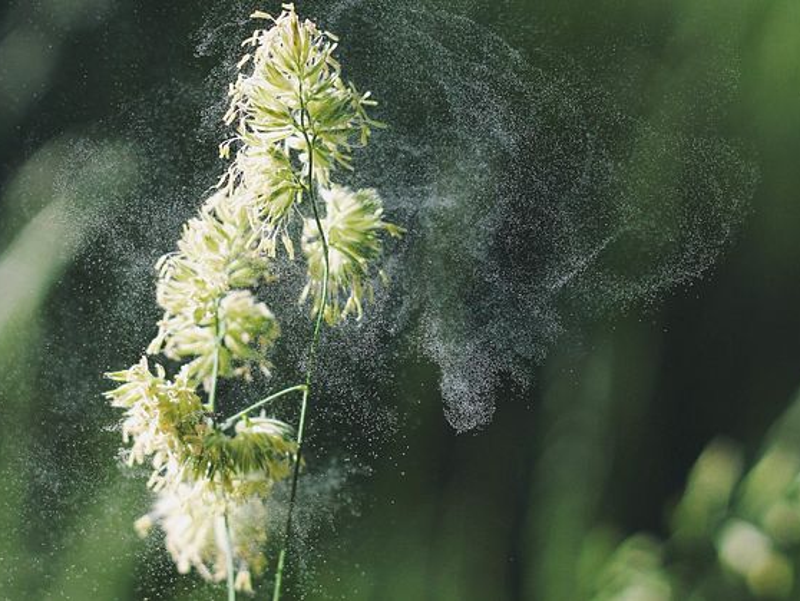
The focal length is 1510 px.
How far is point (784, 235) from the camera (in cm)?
25.3
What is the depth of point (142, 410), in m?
0.179
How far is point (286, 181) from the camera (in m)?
0.186
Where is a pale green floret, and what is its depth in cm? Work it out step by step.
Pixel: (344, 250)
Opposite edges: (330, 323), (357, 191)
Span in the image = sqrt((357 - 330)^2 + (323 - 191)^2) = 135 px
Real span ≈ 1.7 cm
Depth = focal length * real span / span in the image = 1510 * 1.7 / 135 = 19.0 cm
